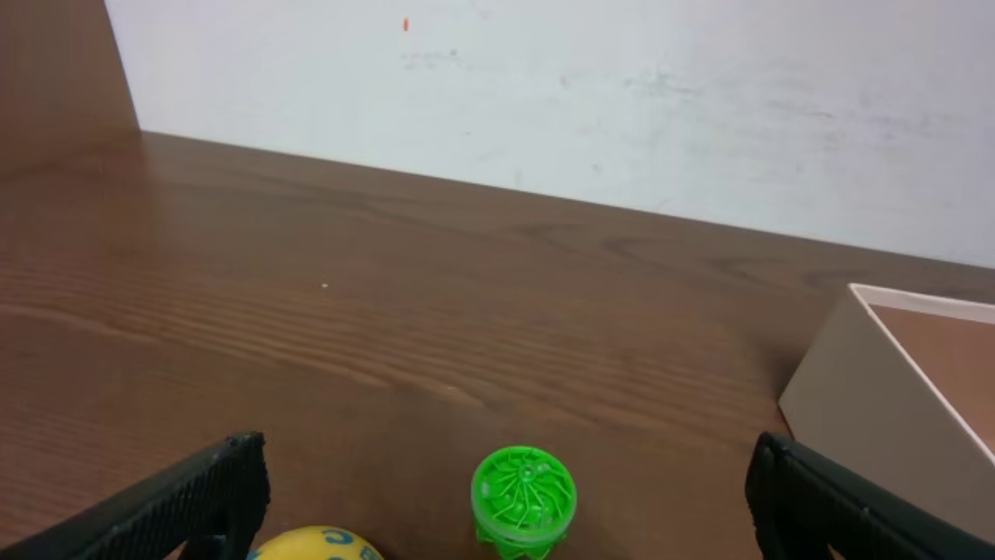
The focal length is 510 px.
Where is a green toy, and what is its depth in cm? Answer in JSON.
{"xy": [524, 498], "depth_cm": 23.7}
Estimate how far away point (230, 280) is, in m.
0.398
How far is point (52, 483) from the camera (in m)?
0.245
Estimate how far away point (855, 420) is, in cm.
27.4
